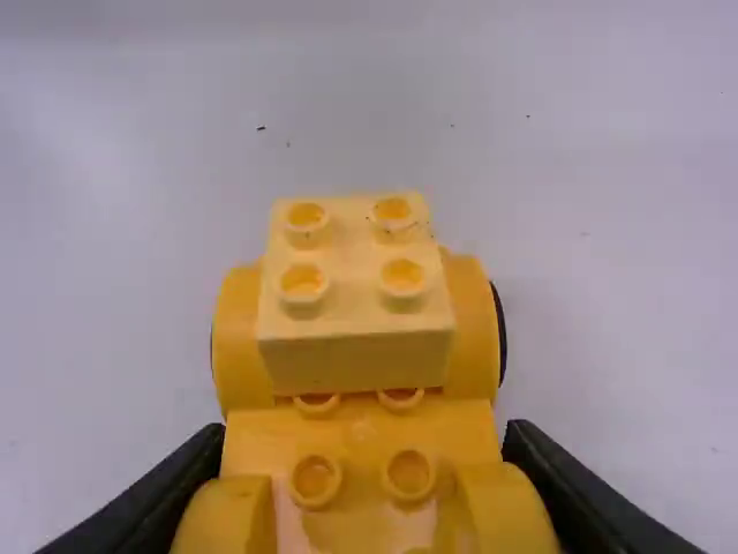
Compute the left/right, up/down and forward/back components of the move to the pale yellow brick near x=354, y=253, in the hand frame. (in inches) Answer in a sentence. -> The TCP reaches the pale yellow brick near x=354, y=253 after a tool-frame translation of 0.1 in to the left, 1.6 in up and 0.3 in forward.
